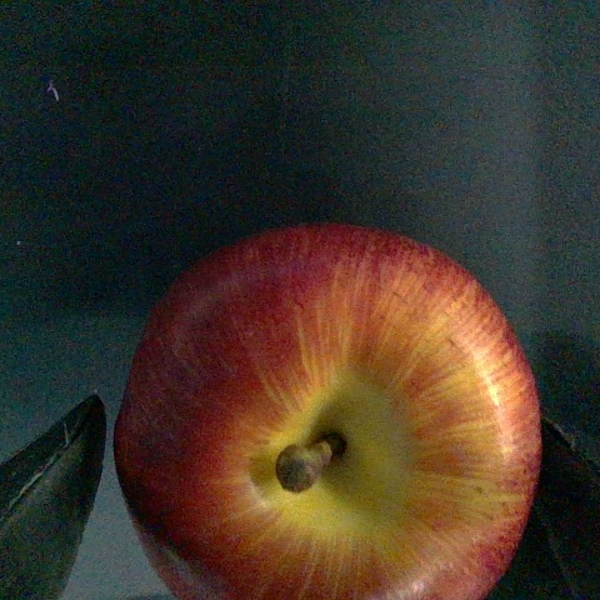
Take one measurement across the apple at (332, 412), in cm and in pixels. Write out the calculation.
True span ≈ 6.5 cm
Endpoints: (120, 412), (538, 412)
Span in pixels = 538 - 120 = 418 px
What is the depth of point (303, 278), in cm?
7.1
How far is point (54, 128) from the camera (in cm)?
13.8
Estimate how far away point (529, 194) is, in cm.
13.1
